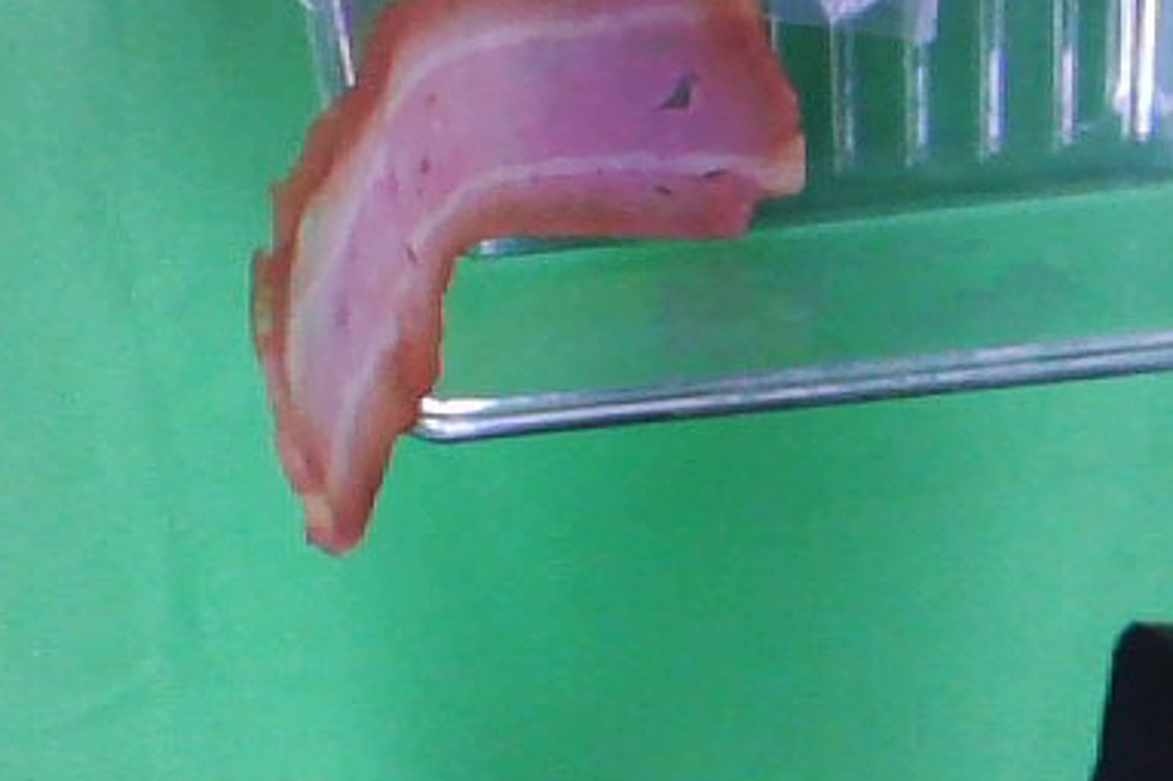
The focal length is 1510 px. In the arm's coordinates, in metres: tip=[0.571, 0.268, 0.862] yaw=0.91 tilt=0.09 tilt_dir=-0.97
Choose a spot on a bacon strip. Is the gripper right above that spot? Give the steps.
Bacon strip: pixel (583, 87)
Spot straight below the gripper: (503, 202)
Error right in the image ≈ 0.011 m
Error up in the image ≈ 0.018 m
Image right, in the arm's axes = (cos(yaw), sin(yaw)) = (cos(0.91), sin(0.91)) = (0.614, 0.790)
Image up, in the arm's axes = (-sin(yaw), cos(yaw)) = (-0.790, 0.614)
Move = error right × image right + error up × image up = 0.011 × (0.614, 0.790) + 0.018 × (-0.790, 0.614) = (-0.007, 0.020) m
Target = tip + move = (0.571, 0.268) + (-0.007, 0.020) = (0.564, 0.288) m
Length of the move = √((-0.007)² + 0.020²) = 0.021 m
Lined up (within 0.02 m)? 0.021 ≥ 0.02, so no
